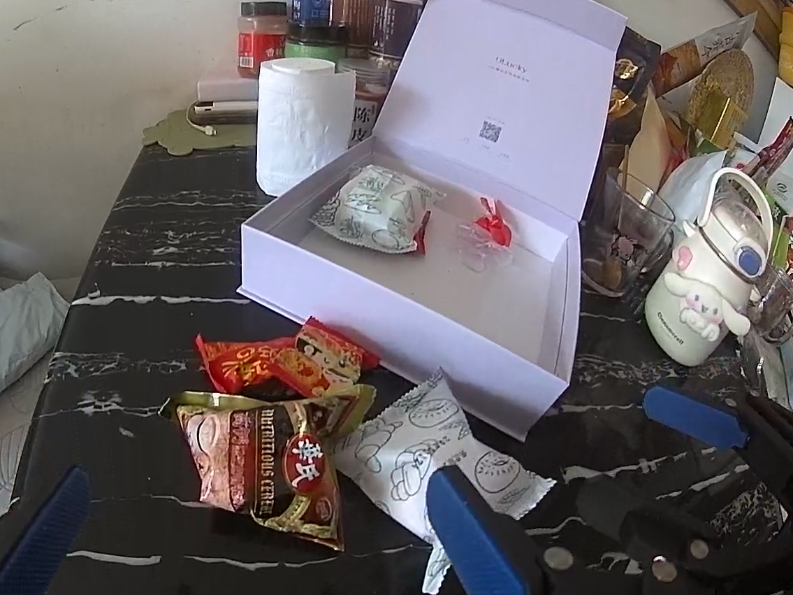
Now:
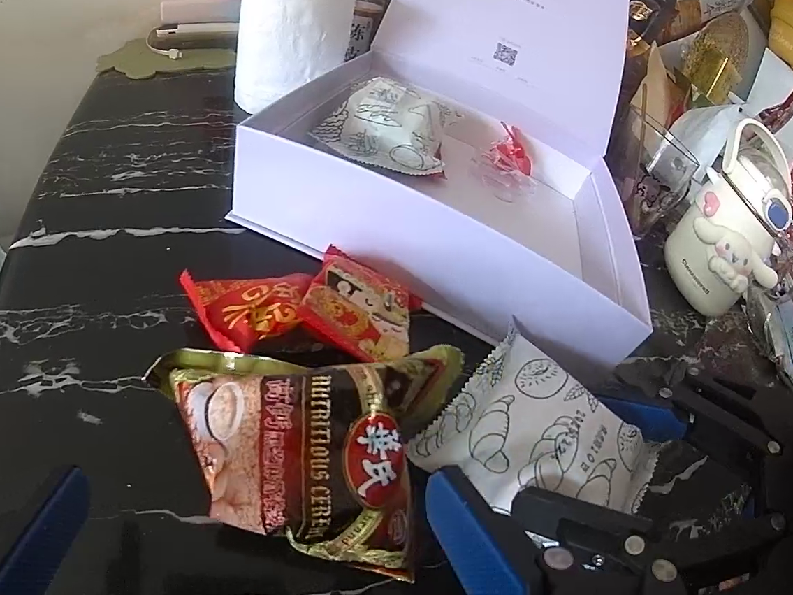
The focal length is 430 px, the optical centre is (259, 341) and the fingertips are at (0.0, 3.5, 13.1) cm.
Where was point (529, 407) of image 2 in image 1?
[410, 431]
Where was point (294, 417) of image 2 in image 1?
[250, 436]
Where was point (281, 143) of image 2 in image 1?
[272, 240]
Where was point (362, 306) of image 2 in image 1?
[320, 363]
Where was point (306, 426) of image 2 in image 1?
[258, 442]
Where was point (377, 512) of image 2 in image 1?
[306, 498]
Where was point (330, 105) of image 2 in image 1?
[330, 191]
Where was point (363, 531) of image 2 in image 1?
[299, 510]
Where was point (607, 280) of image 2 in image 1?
[554, 340]
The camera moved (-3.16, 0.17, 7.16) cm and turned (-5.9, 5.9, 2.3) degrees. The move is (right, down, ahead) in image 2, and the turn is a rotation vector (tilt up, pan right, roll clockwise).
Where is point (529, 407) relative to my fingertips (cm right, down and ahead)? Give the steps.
Same point in image 1: (410, 431)
Lens distortion: too large to triangulate
Depth by eye ≈ 13.0 cm
Right of the camera ≈ 9.6 cm
Down from the camera ≈ 2.4 cm
Offset = (right, down, depth) - fingertips = (9.6, 2.4, 13.0) - (0.0, 3.5, 13.1) = (9.6, -1.1, -0.1) cm
Between the fingers? no
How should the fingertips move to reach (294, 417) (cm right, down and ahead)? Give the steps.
Same point in image 1: (250, 436)
Lens distortion: small
Without the rotation = (250, 436) rotated by (5.9, -5.9, -2.3) degrees = (209, 392)
Shift in x = 209 - 294 = -85 px
Pixels from centre = 209 - 259 = -50 px
Depth = (focal length * move right - pixels from centre * move ahead) / shift = (430 * (-3.16) - (-50) * 7.16) / (-85) = (-1358.8 - (-358)) / (-85) = -1000.8 / (-85) = 11.8 cm
Right of the camera = (x - centre x) * depth / focal length = (294 - 259) * 11.8 / 430 = 1.0 cm
Down from the camera = (y - centre y) * depth / focal length = (417 - 341) * 11.8 / 430 = 2.1 cm
Offset = (right, down, depth) - fingertips = (1.0, 2.1, 11.8) - (0.0, 3.5, 13.1) = (1.0, -1.4, -1.3) cm
Between the fingers? maybe
